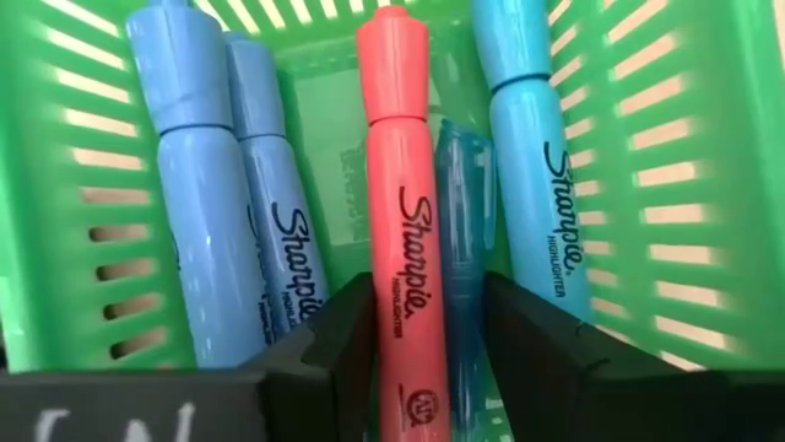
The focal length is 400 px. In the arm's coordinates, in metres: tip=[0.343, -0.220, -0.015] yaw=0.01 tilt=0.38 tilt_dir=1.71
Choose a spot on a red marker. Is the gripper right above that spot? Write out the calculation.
Red marker: pixel (401, 210)
Where the gripper would land: (432, 293)
Gap right in the picture ≈ -0.008 m
Gap up in the picture ≈ 0.022 m
Picture right, in the arm's axes = (cos(yaw), sin(yaw)) = (cos(0.01), sin(0.01)) = (1.000, 0.010)
Picture up, in the arm's axes = (-sin(yaw), cos(yaw)) = (-0.010, 1.000)
Move = gap right × picture right + gap up × picture up = -0.008 × (1.000, 0.010) + 0.022 × (-0.010, 1.000) = (-0.008, 0.022) m
Goal = tip + move = (0.343, -0.220) + (-0.008, 0.022) = (0.335, -0.198) m
Length of the move = √((-0.008)² + 0.022²) = 0.023 m
Lined up (within 0.02 m)? 0.023 ≥ 0.02, so no
